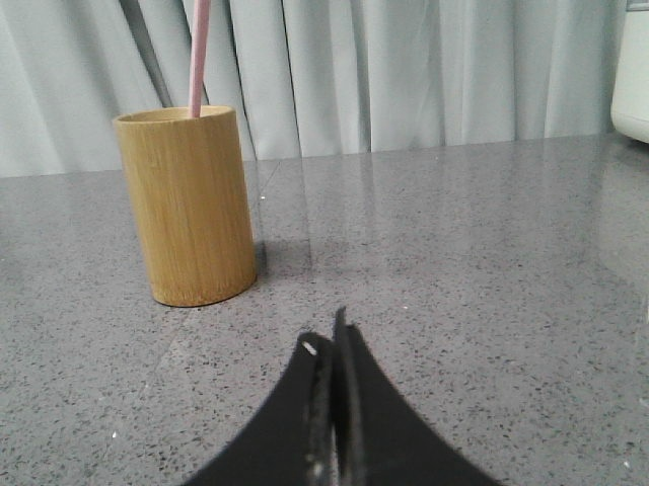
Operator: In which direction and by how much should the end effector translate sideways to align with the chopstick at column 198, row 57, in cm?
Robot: 7.6 cm left
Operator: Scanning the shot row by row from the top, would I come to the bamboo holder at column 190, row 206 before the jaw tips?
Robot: yes
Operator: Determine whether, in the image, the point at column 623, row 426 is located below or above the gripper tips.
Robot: below
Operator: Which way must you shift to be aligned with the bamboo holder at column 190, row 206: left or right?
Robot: left
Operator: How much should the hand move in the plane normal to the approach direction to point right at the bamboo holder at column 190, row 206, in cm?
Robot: 9.0 cm left, 2.8 cm down
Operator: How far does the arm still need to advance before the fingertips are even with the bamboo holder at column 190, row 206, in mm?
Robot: 213 mm
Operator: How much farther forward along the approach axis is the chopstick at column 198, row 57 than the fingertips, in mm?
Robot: 210 mm
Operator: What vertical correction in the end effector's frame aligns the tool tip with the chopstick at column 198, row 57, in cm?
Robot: 6.3 cm up
